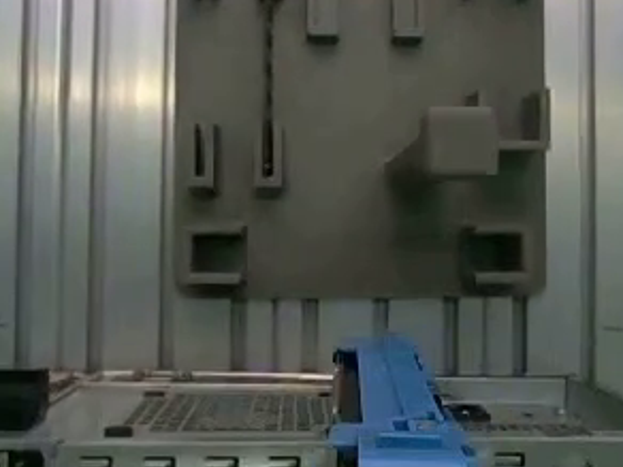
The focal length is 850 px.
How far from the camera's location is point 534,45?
48.1 cm

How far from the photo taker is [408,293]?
0.476 metres

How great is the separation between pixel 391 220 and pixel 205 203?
0.340 ft

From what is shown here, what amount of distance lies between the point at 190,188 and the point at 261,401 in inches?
5.06

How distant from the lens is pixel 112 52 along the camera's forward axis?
48.1cm

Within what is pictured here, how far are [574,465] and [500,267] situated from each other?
159 millimetres

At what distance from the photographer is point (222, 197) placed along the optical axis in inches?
18.59

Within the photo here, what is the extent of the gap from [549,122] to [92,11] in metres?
0.261

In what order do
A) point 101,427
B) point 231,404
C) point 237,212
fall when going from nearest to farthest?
point 101,427, point 231,404, point 237,212

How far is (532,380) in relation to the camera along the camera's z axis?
0.472 meters

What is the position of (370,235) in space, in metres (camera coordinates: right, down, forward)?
(0.033, 0.001, 0.475)

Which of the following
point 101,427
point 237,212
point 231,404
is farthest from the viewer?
point 237,212

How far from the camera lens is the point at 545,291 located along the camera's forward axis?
482 mm

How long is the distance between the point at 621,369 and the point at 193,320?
0.810 feet

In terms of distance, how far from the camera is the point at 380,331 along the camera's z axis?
0.481 meters

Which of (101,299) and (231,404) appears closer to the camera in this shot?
(231,404)

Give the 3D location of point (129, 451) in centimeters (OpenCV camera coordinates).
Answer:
(-6.4, 7.7, 30.2)

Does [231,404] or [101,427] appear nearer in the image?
[101,427]

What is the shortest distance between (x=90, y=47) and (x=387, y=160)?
0.179m

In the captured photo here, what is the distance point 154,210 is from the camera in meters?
0.480

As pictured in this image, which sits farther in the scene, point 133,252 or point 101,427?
point 133,252

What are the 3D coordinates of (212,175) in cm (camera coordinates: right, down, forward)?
(-5.2, -3.0, 44.9)

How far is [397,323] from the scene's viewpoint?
0.479 m
